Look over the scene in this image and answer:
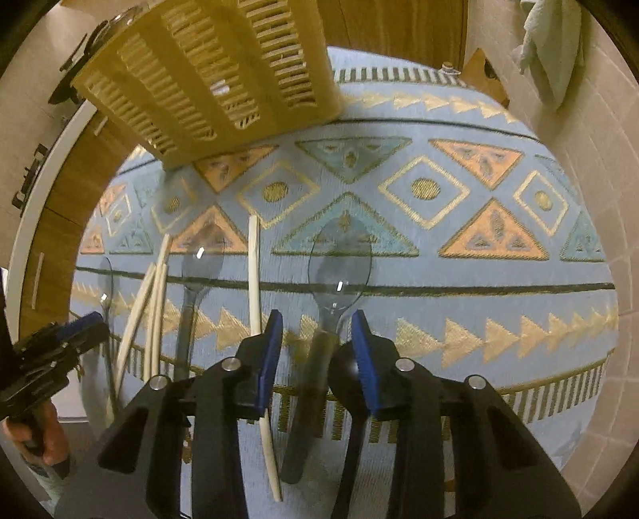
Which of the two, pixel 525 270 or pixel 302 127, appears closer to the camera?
pixel 525 270

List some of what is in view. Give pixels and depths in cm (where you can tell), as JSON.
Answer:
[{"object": "basket", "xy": [224, 76], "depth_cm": 12.1}, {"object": "single chopstick", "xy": [253, 275], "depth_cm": 15.2}, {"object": "clear spoon", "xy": [340, 263]}, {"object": "black spoon", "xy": [347, 375], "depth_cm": 11.7}]

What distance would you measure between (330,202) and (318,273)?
0.048 meters

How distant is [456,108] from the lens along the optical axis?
0.159m

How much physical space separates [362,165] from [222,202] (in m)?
0.108

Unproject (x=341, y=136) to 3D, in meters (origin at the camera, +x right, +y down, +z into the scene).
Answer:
(0.017, -0.095, 0.171)

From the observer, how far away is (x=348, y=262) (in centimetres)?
14.3

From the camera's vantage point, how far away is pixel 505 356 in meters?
0.107

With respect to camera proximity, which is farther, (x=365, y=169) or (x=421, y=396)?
(x=365, y=169)

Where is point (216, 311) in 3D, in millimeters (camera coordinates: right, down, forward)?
(-68, 34, 152)

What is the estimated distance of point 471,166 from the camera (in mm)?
143

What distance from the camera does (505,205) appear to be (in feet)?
0.429

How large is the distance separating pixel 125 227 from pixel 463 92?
370mm

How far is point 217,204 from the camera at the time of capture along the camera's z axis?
17.7cm

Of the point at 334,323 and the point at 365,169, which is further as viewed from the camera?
the point at 365,169

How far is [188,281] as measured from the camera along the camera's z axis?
0.535 feet

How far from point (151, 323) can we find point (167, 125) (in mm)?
161

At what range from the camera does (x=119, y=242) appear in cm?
19.9
